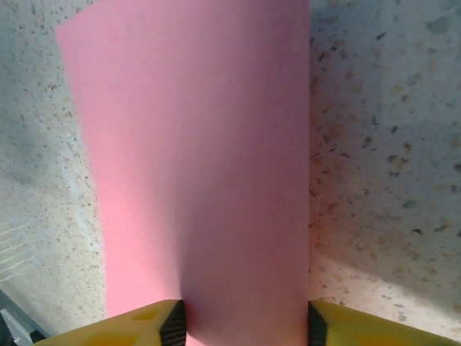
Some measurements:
The approach depth from the fingertips to the pink paper @ (x=191, y=89) is about 1 in.
